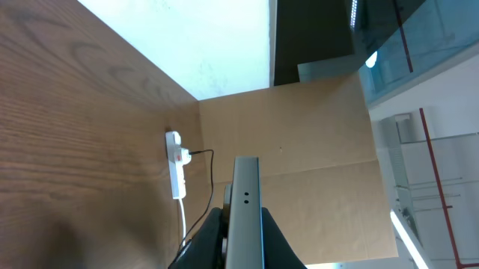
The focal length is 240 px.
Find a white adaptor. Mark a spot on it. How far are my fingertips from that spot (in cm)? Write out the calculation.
Where the fingertips would meet: at (238, 220), depth ≈ 9.5 cm
White adaptor: at (178, 153), depth ≈ 72.4 cm
Forward = object depth − fingertip depth = 72.4 − 9.5 = 62.9 cm
Right of the fingertips ≈ -18.6 cm
Down from the fingertips ≈ 2.2 cm
Straight-line distance = √(forward² + right² + down²) = √(62.9² + (-18.6)² + 2.2²) = 65.6 cm
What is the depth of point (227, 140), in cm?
116.4
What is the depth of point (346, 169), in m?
1.051
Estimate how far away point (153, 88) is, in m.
0.718
